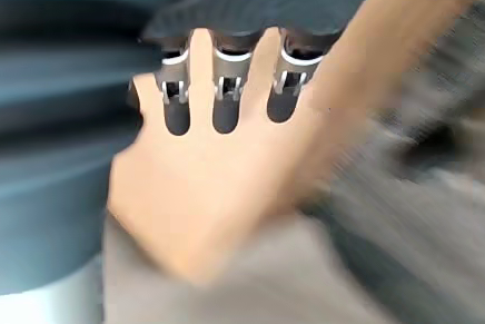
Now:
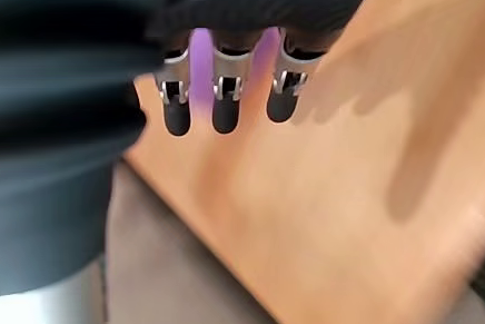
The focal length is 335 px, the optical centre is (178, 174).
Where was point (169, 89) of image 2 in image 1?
on the gripper
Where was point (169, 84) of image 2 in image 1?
on the gripper
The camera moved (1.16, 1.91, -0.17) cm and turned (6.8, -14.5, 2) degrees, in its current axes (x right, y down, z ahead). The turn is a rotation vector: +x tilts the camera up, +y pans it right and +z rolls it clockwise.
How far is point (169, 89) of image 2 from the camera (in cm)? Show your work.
Match in image 1: it moves with the camera, so can't triangulate
Depth ≈ 14.0 cm
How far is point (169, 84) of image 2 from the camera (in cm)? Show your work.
Match in image 1: it moves with the camera, so can't triangulate
Depth ≈ 13.7 cm
